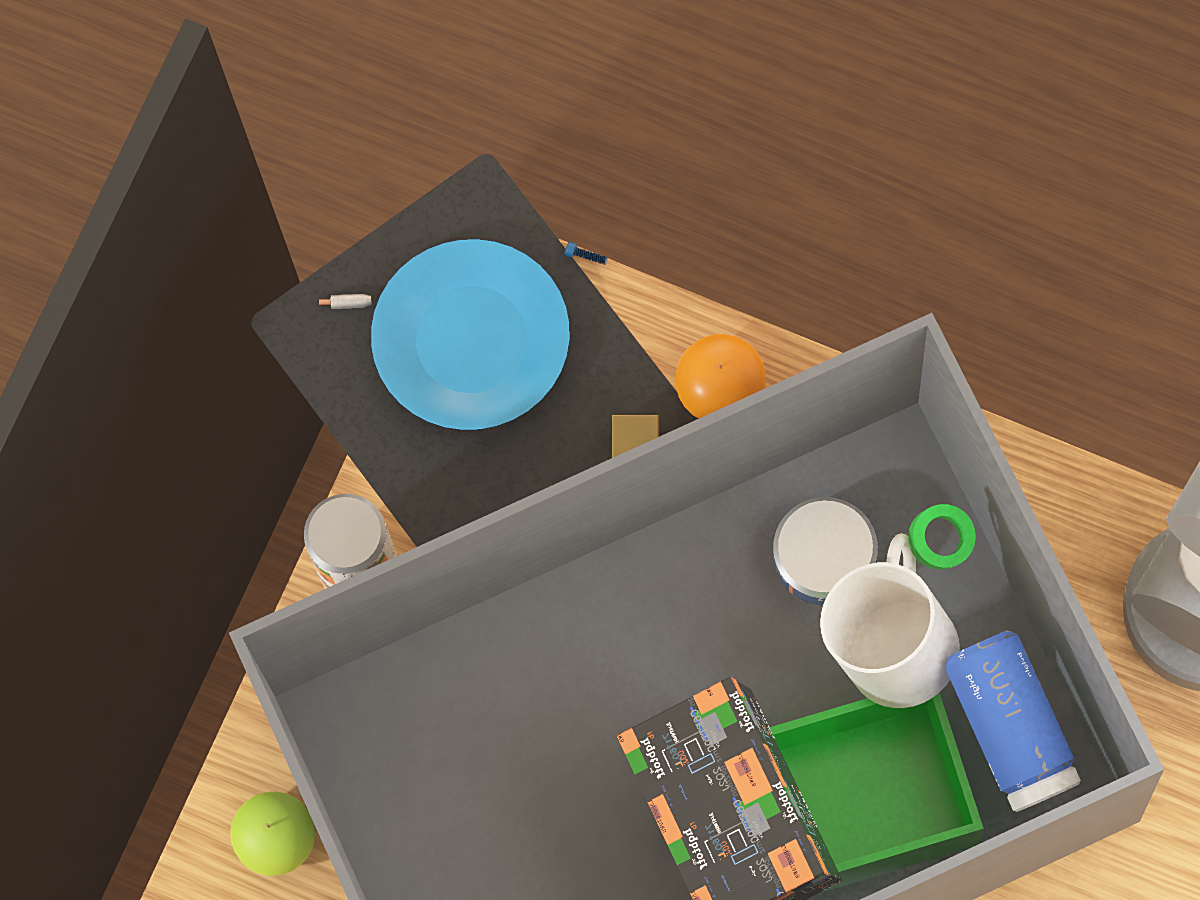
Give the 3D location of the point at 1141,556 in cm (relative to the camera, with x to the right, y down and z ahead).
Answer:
(44.0, 8.6, 337.7)

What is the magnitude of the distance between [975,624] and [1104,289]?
108.9cm

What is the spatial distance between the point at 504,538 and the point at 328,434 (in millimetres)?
1162

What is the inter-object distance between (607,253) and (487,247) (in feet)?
3.183

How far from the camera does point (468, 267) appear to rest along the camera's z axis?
3.490m

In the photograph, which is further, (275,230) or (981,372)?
(981,372)

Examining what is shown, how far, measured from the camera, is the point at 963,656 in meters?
3.238

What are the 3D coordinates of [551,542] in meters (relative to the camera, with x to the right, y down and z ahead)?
(-0.039, 0.074, 3.344)

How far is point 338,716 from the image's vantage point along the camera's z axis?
3400mm

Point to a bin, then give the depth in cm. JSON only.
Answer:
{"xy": [882, 785], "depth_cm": 336.4}

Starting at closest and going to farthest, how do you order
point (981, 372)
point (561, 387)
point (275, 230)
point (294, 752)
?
point (294, 752) < point (561, 387) < point (275, 230) < point (981, 372)

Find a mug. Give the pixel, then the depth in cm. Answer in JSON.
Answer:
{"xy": [889, 631], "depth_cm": 332.2}

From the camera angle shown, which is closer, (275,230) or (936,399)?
(936,399)

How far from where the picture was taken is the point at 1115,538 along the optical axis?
341.6cm

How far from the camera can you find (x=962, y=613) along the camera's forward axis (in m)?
3.402

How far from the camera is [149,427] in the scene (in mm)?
3725

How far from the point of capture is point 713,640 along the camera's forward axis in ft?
11.169

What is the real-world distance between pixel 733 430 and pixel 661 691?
250 millimetres

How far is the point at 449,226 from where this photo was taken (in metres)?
3.512
